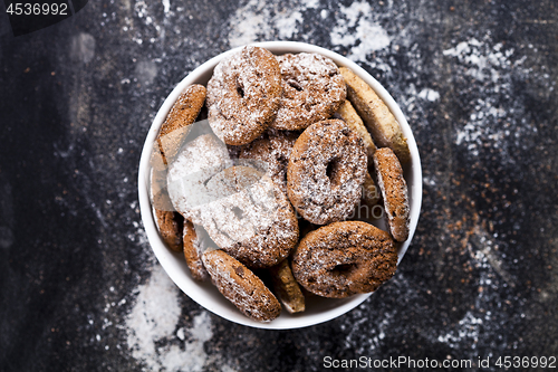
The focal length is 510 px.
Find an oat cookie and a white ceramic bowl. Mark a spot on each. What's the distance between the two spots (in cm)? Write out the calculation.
Oat cookie: pixel (344, 259), depth: about 30.3 cm
White ceramic bowl: pixel (208, 289), depth: about 32.9 cm
Offset across the image: about 8.8 cm
Depth offset = 32.9 - 30.3 = 2.6 cm
Straight-line distance = sqrt(offset across the image^2 + depth offset^2) = sqrt(8.8^2 + 2.6^2) = 9.2 cm
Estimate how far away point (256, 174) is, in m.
0.303
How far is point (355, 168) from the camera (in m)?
0.300
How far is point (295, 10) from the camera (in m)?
0.392
